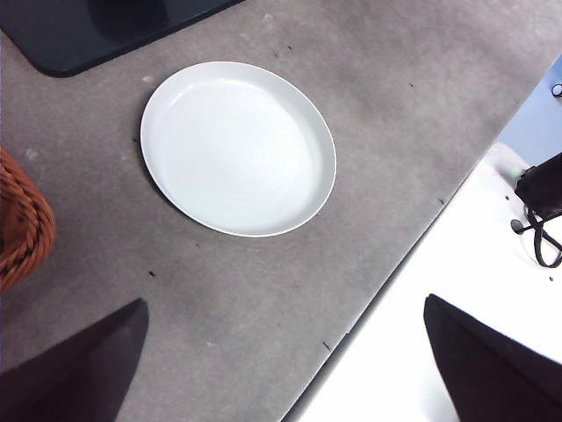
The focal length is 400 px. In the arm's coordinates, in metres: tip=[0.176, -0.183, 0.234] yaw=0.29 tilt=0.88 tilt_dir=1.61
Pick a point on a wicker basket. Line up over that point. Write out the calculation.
Wicker basket: pixel (26, 214)
Going straight down, the gripper lands at: (208, 377)
Offset right in the image ≈ -0.126 m
Offset up in the image ≈ 0.081 m
Image right, in the arm's axes = (cos(yaw), sin(yaw)) = (cos(0.29), sin(0.29)) = (0.958, 0.286)
Image up, in the arm's axes = (-sin(yaw), cos(yaw)) = (-0.286, 0.958)
Move = offset right × image right + offset up × image up = -0.126 × (0.958, 0.286) + 0.081 × (-0.286, 0.958) = (-0.144, 0.042) m
Goal = tip + move = (0.176, -0.183) + (-0.144, 0.042) = (0.032, -0.141) m
Length of the move = √((-0.144)² + 0.042²) = 0.150 m
Lined up before the move (within 0.02 m)? 0.150 ≥ 0.02, so no
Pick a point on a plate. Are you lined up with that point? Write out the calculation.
Plate: pixel (239, 149)
Going straight down, the gripper lands at: (208, 377)
Offset right in the image ≈ 0.009 m
Offset up in the image ≈ 0.203 m
Image right, in the arm's axes = (cos(yaw), sin(yaw)) = (cos(0.29), sin(0.29)) = (0.958, 0.286)
Image up, in the arm's axes = (-sin(yaw), cos(yaw)) = (-0.286, 0.958)
Move = offset right × image right + offset up × image up = 0.009 × (0.958, 0.286) + 0.203 × (-0.286, 0.958) = (-0.049, 0.197) m
Goal = tip + move = (0.176, -0.183) + (-0.049, 0.197) = (0.127, 0.014) m
Length of the move = √((-0.049)² + 0.197²) = 0.203 m
Lined up (within 0.02 m)? 0.203 ≥ 0.02, so no
